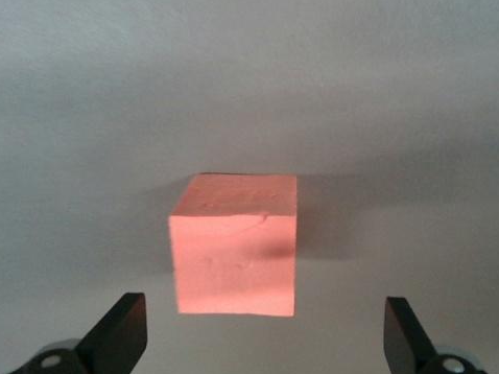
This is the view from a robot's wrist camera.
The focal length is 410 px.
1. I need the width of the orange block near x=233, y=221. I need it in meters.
0.061 meters
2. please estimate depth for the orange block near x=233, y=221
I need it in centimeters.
19.6 centimeters
